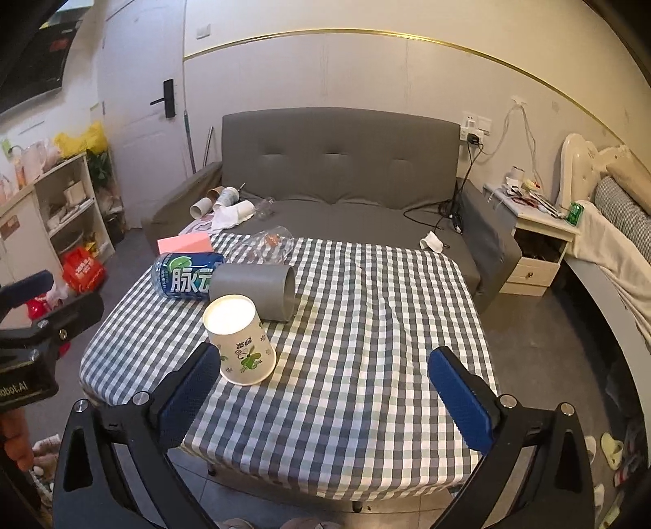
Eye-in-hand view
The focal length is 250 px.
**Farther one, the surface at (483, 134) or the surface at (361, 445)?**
the surface at (483, 134)

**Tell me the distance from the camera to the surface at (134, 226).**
1.653 metres

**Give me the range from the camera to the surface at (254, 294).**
0.289 metres

